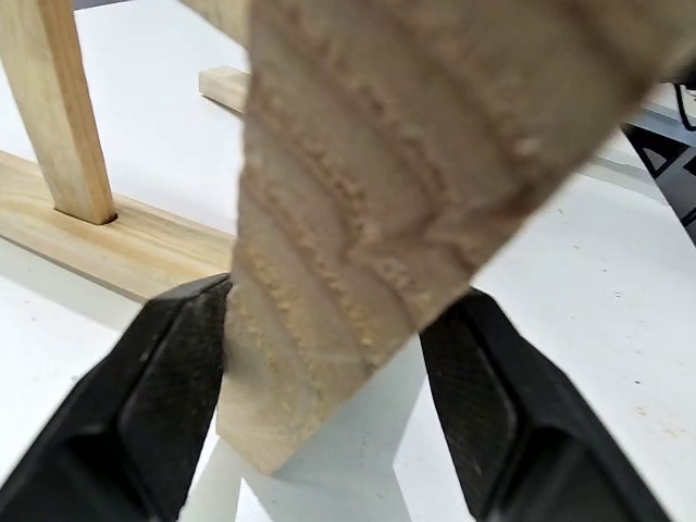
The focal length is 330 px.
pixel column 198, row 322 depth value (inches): 3
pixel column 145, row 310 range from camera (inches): 3
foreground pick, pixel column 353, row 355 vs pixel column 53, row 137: pixel column 353, row 355
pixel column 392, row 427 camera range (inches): 5
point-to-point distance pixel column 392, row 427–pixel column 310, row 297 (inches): 3
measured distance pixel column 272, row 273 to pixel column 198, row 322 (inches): 1
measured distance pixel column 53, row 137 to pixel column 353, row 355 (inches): 5
